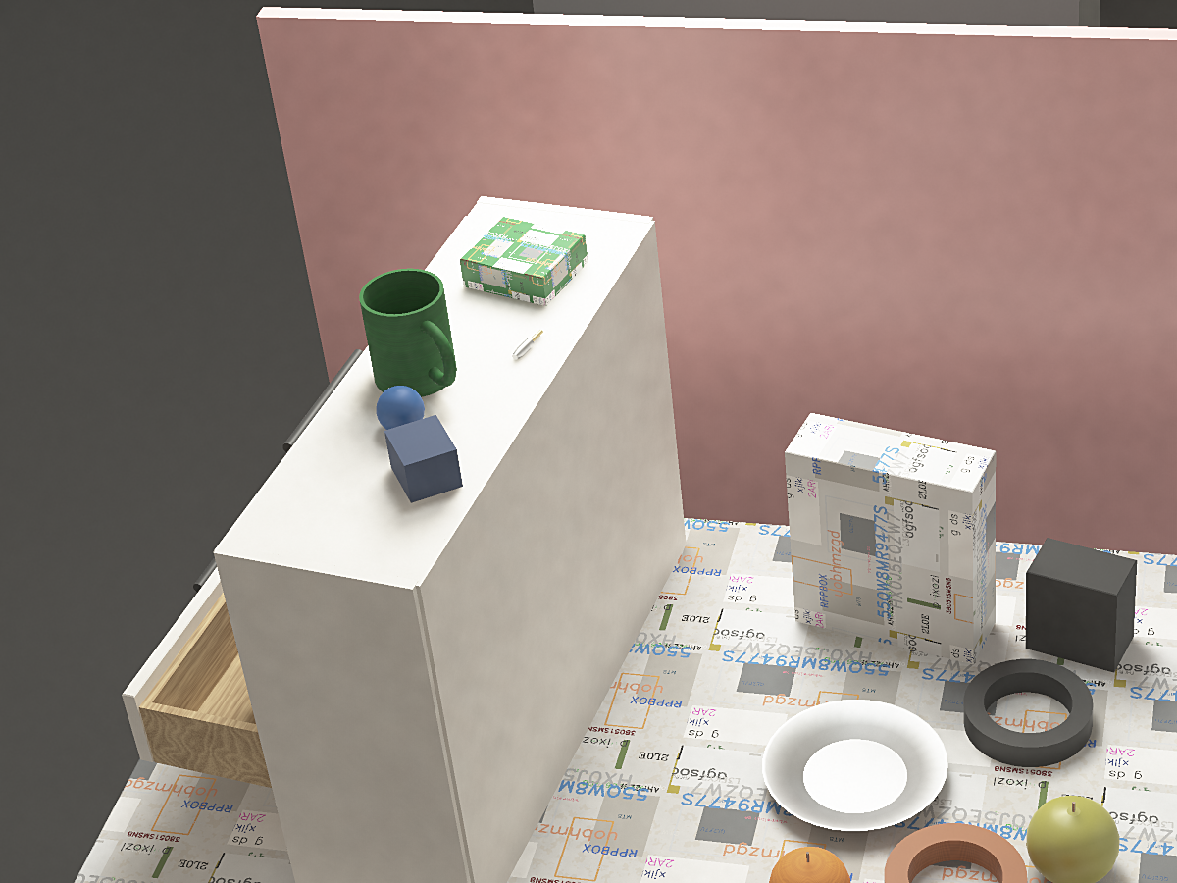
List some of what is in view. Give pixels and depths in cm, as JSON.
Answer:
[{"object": "plug", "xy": [526, 345], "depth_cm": 201.3}, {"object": "box", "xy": [1080, 604], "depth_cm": 215.3}]

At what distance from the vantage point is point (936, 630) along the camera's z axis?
2202mm

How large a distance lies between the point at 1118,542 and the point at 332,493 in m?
0.99

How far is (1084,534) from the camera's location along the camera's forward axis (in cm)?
254.2

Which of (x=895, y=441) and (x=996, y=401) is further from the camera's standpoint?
(x=996, y=401)

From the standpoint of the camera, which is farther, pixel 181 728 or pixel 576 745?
pixel 576 745

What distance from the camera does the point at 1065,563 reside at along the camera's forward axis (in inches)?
85.25

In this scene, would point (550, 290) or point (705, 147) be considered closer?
point (550, 290)

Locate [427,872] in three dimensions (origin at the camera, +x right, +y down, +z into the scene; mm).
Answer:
(-131, 349, 1991)

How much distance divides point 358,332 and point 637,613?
1.707 feet

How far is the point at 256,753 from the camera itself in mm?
2008

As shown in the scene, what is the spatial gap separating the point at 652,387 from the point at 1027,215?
0.41 m

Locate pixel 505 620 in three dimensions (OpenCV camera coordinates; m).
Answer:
(-0.066, 0.143, 1.964)

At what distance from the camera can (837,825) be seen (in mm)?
2044

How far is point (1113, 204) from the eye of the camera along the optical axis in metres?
2.30

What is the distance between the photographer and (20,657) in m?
3.53

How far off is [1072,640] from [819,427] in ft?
0.96

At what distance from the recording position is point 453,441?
6.334ft
